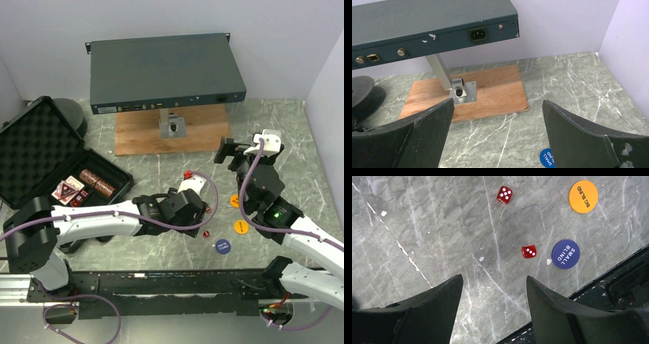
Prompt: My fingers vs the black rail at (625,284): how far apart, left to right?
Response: 0.222 m to the right.

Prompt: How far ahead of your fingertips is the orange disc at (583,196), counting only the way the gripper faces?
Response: 0.141 m.

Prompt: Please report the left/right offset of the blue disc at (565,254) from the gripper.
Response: 0.110 m to the right.

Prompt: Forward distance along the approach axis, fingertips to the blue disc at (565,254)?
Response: 0.080 m.

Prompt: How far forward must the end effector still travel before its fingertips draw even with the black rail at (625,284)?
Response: 0.053 m.

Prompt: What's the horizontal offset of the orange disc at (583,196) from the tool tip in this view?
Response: 0.132 m to the right.

